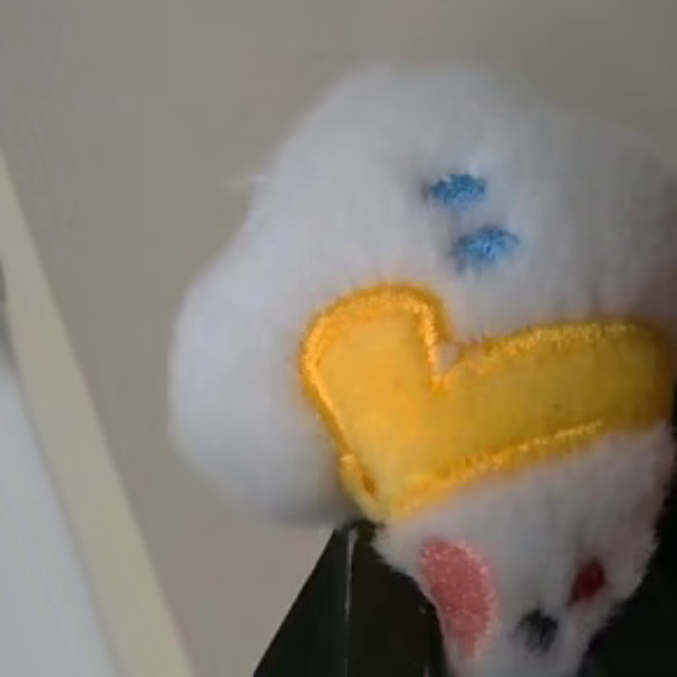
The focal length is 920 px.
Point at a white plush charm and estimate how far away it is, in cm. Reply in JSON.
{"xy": [438, 322], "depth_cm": 6.9}
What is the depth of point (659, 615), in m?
0.070
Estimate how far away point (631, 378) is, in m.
0.070
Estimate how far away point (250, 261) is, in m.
0.077
